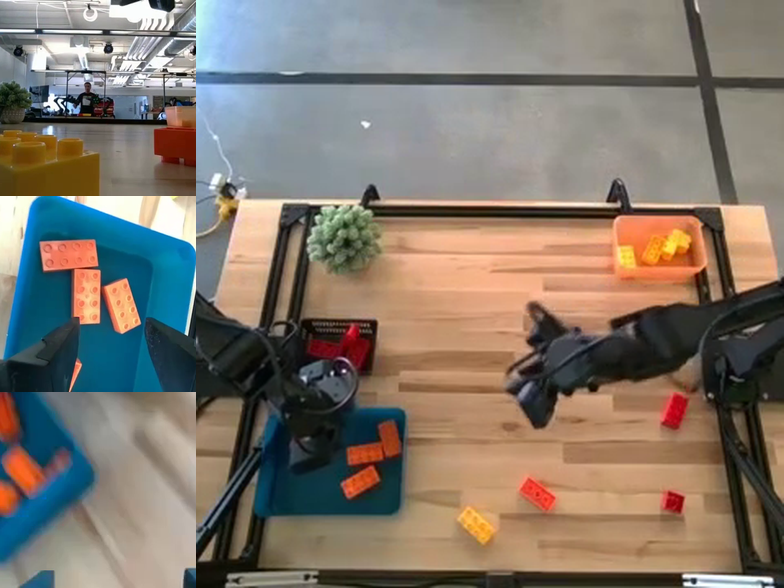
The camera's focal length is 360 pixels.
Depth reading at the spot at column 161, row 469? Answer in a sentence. That's 38.2 cm.
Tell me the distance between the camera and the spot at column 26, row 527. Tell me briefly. Close to 39.1 cm.
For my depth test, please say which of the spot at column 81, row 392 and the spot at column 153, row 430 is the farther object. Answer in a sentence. It would be the spot at column 81, row 392.
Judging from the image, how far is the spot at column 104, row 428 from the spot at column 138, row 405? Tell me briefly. ~4.7 cm
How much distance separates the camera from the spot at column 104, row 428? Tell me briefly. Close to 43.5 cm.
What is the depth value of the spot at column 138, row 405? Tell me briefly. Approximately 42.5 cm.
